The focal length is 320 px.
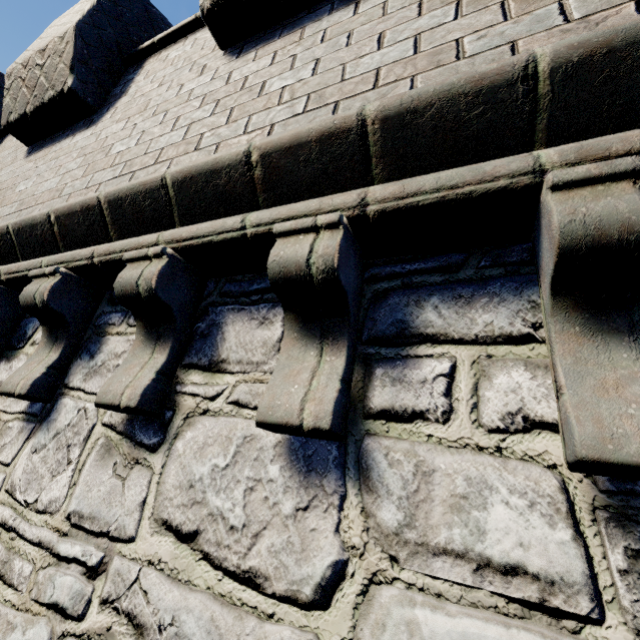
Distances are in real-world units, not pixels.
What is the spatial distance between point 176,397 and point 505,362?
151cm

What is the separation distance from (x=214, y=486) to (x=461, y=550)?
0.95 meters

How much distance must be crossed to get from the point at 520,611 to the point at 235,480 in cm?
100

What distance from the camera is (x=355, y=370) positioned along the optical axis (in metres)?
1.33

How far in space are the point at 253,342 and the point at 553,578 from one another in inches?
53.1

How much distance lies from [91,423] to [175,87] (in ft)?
8.73

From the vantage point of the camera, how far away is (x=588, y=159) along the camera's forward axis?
3.30 feet

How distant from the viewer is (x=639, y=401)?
2.75 ft

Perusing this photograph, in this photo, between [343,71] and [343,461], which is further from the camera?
[343,71]

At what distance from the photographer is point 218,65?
2.49 metres

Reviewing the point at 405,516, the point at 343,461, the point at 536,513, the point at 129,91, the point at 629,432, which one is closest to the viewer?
the point at 629,432

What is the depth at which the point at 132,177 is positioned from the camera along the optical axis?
86.0 inches

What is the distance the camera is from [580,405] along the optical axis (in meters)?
0.88

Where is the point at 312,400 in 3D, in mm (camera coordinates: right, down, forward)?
(-26, 296, 1179)

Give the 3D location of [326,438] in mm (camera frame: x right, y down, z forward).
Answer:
(22, 435, 1177)

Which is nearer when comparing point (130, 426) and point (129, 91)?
point (130, 426)

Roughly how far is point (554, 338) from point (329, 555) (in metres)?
1.02

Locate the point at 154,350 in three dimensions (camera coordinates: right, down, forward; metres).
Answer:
(-0.90, 0.16, 1.74)

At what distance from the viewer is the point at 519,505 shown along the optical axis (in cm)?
94

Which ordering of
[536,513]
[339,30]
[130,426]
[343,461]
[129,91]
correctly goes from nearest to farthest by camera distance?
[536,513]
[343,461]
[130,426]
[339,30]
[129,91]

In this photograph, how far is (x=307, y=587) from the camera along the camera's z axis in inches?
41.7

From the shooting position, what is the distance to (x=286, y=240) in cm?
138
